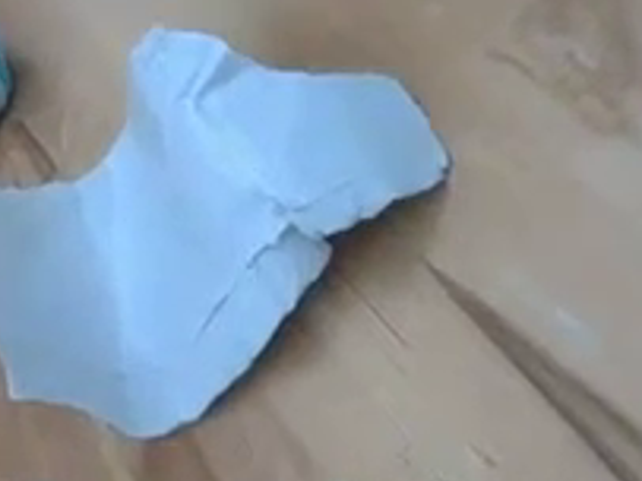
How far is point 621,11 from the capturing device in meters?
0.17

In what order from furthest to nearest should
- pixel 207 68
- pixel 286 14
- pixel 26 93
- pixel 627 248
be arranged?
pixel 26 93
pixel 286 14
pixel 207 68
pixel 627 248

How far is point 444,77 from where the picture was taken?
0.18 meters

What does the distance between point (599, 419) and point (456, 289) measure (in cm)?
3.0

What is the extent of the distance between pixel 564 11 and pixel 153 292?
8.3 centimetres

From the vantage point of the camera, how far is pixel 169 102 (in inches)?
7.71

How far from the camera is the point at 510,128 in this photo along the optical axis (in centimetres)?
17.3

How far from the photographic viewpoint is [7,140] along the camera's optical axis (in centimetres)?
24.9

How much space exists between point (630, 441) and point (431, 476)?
0.03 meters

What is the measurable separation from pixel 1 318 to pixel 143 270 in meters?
0.04

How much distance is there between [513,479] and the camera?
0.15 m

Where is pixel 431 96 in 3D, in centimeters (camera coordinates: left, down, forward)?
(-1.7, -2.4, 18.4)

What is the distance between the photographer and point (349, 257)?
17.8cm

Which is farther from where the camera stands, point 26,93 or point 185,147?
point 26,93

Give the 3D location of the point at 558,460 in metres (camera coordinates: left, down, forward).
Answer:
(-0.031, 0.030, 0.146)

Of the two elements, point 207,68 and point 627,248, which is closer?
point 627,248

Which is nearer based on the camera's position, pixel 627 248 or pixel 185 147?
pixel 627 248

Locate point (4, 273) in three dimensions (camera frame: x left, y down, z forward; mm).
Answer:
(57, 6, 179)

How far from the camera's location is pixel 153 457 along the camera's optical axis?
182 mm

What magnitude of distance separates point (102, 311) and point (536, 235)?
80mm

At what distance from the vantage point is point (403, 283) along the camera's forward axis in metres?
0.17

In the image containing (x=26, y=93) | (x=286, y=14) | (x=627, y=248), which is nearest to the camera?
(x=627, y=248)

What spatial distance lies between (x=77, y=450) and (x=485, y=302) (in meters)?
0.08
